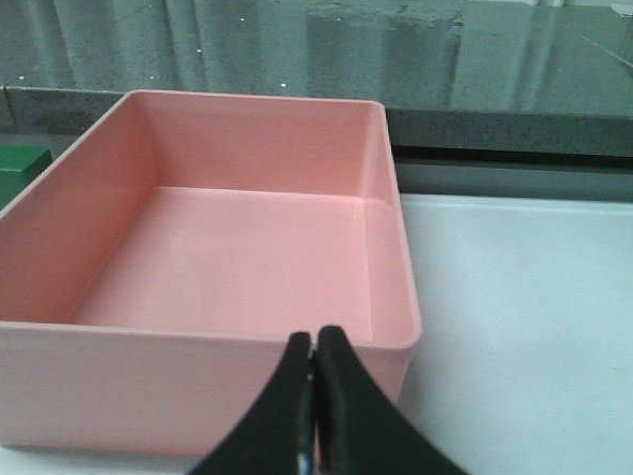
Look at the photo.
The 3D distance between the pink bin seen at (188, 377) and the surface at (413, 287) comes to 11.7 centimeters.
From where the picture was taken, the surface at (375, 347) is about 22.9 centimeters away.
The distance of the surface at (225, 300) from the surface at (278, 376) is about 30.9 centimeters.
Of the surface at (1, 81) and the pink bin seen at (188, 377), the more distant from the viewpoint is the surface at (1, 81).
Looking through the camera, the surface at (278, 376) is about 9.2 centimeters away.
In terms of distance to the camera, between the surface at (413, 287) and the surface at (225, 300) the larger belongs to the surface at (225, 300).
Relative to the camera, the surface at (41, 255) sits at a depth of 34.4 centimeters.
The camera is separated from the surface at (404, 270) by 27.7 centimeters.
